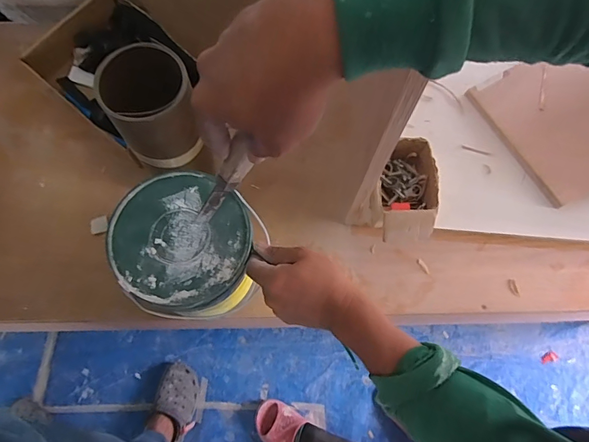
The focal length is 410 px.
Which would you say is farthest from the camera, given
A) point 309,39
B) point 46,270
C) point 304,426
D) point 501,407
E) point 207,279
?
point 304,426

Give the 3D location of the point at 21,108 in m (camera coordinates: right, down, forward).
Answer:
(-0.523, -0.216, 0.778)

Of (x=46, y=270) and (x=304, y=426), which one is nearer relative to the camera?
(x=46, y=270)

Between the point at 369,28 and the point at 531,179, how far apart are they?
25.74 inches

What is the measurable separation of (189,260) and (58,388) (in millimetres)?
977

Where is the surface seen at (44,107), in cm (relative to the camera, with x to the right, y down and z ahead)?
(-47.9, -21.8, 77.7)

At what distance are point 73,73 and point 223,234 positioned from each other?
0.516 metres

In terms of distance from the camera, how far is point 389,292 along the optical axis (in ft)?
2.219

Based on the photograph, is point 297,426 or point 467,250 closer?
point 467,250

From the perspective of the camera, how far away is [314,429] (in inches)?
42.94

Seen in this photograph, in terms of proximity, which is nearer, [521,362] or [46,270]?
[46,270]

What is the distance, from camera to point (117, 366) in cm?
119.2

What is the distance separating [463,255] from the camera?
699 millimetres

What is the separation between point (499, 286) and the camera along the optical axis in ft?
2.244

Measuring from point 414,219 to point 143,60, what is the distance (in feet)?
1.455

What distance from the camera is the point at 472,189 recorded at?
2.346ft

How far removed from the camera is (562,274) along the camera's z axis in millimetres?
693

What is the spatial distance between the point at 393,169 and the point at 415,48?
1.705 ft

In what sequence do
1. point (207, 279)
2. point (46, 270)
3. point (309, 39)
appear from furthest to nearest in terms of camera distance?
point (46, 270) > point (207, 279) > point (309, 39)

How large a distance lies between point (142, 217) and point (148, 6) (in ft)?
1.451

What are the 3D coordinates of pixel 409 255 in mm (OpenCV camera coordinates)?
(198, 60, 700)

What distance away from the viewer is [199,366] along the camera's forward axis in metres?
1.196

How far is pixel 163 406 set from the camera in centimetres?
110.5
